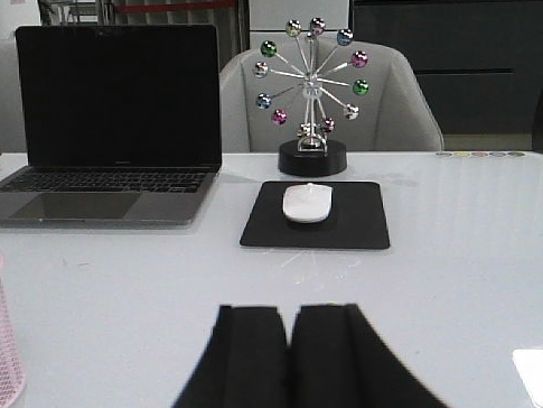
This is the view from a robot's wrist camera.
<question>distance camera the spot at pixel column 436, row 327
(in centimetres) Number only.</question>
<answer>43.1</answer>
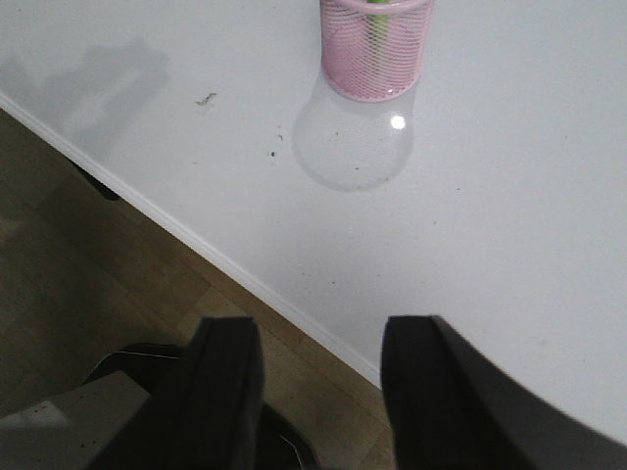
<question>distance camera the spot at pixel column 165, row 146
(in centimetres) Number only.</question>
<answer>36.9</answer>
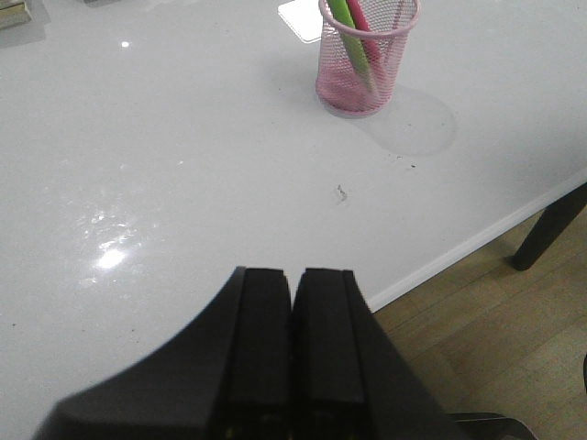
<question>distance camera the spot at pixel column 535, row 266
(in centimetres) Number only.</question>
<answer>117.5</answer>
